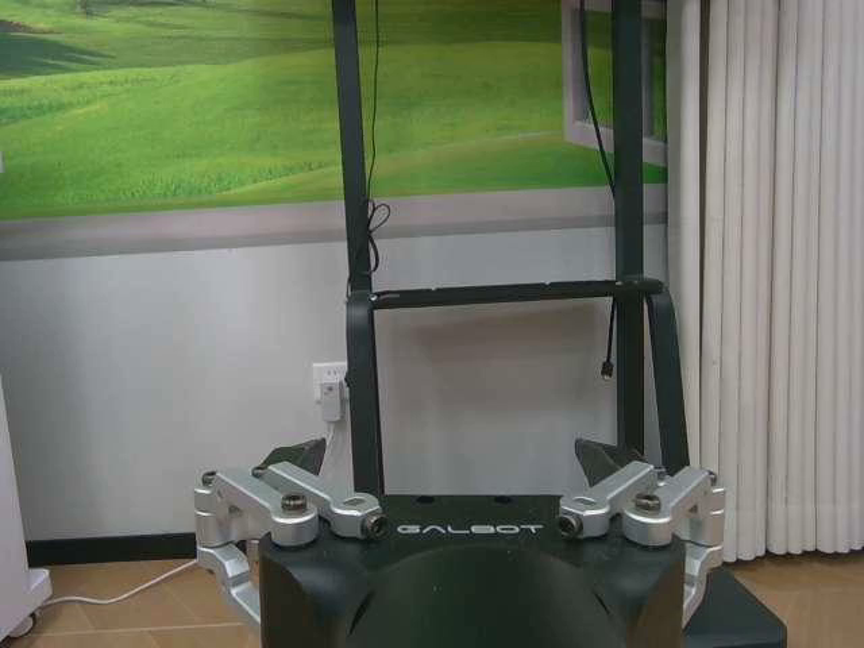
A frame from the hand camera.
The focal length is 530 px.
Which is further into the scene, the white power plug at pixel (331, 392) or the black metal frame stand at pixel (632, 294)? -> The white power plug.
